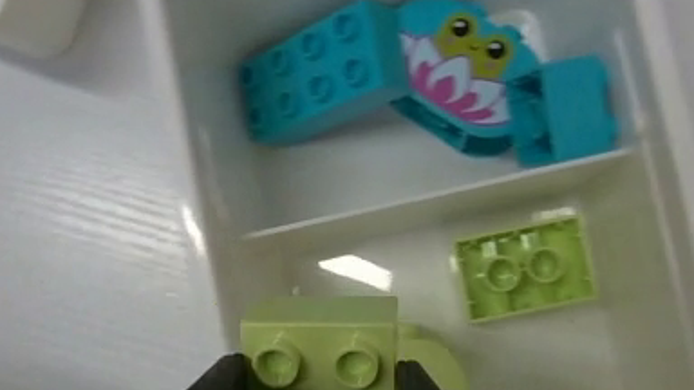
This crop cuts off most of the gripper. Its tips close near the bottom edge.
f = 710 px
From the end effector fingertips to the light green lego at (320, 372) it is 0.007 metres.
